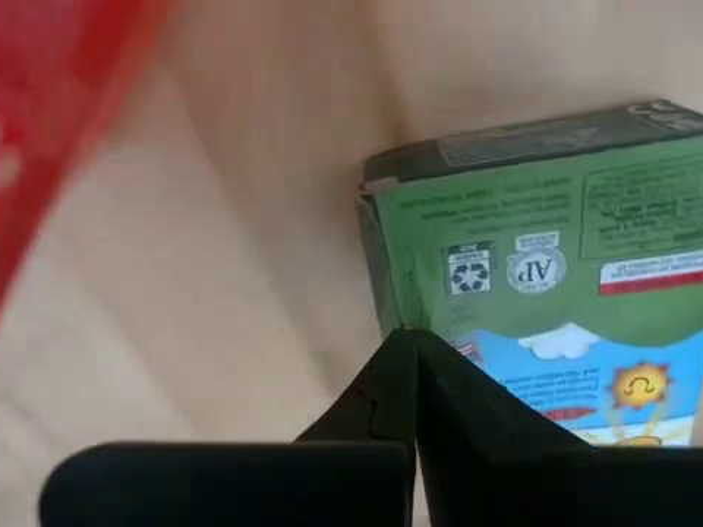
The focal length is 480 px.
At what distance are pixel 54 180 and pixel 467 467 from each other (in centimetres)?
10.6

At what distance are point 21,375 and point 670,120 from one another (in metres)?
0.17

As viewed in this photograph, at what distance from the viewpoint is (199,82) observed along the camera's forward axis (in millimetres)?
101

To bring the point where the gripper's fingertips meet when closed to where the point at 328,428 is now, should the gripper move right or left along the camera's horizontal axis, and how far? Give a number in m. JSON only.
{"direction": "left", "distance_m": 0.019}

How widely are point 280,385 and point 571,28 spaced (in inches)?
4.48

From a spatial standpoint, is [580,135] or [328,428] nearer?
[328,428]

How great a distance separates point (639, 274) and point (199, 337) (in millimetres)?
108

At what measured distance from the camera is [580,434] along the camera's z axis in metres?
0.12

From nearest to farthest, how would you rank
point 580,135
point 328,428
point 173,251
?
point 328,428 < point 580,135 < point 173,251

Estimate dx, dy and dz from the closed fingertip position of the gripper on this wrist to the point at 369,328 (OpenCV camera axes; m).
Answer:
(-0.011, -0.002, 0.020)

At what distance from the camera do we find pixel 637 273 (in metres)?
0.10

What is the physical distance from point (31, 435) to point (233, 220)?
9.6 centimetres

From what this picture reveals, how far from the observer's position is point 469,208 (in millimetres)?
93

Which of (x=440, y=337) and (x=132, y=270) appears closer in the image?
(x=440, y=337)

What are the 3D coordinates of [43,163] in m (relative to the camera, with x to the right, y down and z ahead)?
(-0.068, -0.022, 0.108)

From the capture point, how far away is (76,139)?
0.11 metres

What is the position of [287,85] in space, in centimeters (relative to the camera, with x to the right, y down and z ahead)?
(-1.3, -3.8, 10.1)

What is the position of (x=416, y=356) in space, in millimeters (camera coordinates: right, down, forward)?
(12, 18, 89)

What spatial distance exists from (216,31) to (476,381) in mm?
84

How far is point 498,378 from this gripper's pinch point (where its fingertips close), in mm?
21

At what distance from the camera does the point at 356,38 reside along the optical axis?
0.10 metres

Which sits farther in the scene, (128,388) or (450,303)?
(128,388)

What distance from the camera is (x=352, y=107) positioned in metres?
0.10

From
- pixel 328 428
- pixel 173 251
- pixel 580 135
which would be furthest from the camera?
pixel 173 251

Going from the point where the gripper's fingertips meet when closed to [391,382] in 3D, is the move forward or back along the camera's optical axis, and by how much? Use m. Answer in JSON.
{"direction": "back", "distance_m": 0.032}

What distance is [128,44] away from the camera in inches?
3.84

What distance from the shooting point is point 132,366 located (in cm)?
13.3
